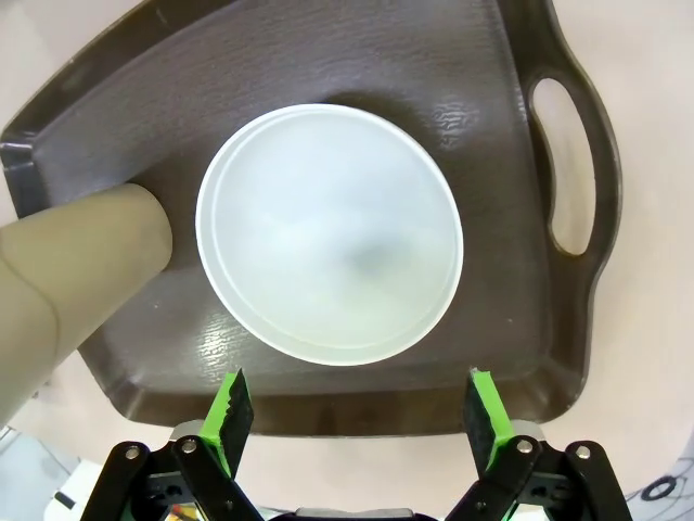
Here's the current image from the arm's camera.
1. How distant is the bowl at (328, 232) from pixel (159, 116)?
123 millimetres
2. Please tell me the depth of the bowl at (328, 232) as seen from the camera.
203 millimetres
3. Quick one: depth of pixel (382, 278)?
203 millimetres
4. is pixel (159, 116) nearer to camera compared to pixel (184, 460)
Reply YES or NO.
NO
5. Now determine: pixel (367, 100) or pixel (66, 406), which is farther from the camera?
pixel (66, 406)
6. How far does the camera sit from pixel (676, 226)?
165 millimetres
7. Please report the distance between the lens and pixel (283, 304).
201 millimetres
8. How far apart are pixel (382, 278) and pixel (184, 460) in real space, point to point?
136 millimetres
